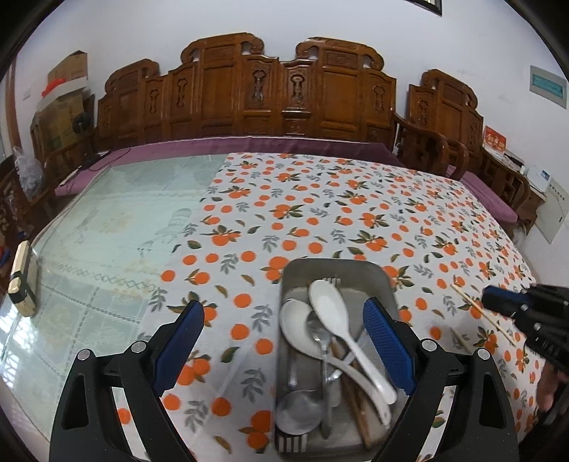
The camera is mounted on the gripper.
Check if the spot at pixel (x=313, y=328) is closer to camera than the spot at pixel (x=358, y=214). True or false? True.
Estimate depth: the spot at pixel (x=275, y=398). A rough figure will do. 7 inches.
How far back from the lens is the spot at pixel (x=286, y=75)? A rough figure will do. 38 inches.
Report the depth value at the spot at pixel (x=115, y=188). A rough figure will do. 19 inches.
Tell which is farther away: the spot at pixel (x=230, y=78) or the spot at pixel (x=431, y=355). The spot at pixel (x=230, y=78).
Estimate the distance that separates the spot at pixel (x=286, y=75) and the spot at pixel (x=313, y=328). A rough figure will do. 51 inches.
